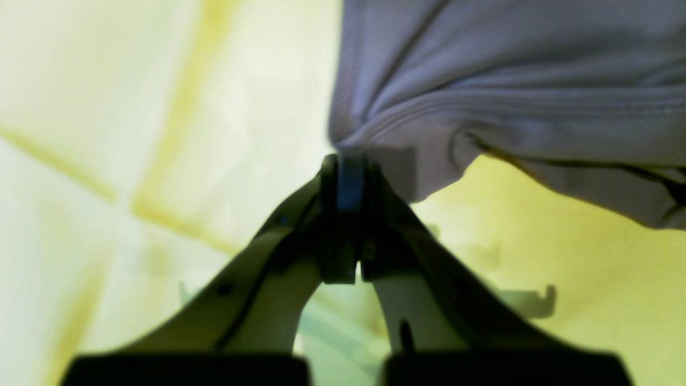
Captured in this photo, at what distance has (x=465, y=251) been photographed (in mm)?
140

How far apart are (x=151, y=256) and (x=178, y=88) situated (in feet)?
0.29

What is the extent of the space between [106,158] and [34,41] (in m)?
0.07

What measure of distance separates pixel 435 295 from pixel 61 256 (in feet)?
0.65

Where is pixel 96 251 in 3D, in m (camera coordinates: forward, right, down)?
(0.159, -0.130, 0.031)

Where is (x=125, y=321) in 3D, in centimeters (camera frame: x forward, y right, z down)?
(16.1, -11.7, 6.9)

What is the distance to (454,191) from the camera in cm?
13.9

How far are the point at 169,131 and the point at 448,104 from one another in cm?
13.3

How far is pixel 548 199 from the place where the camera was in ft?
0.44

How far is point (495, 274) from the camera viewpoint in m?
0.14

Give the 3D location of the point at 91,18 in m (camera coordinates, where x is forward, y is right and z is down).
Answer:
(0.149, -0.125, -0.087)

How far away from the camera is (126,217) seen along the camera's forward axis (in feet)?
0.51

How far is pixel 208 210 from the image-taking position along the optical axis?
0.500 ft

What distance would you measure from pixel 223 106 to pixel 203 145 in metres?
0.02

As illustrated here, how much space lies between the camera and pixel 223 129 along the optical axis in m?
0.15

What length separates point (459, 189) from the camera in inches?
5.45

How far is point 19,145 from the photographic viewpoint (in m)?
0.16

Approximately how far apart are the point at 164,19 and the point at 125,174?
79 mm
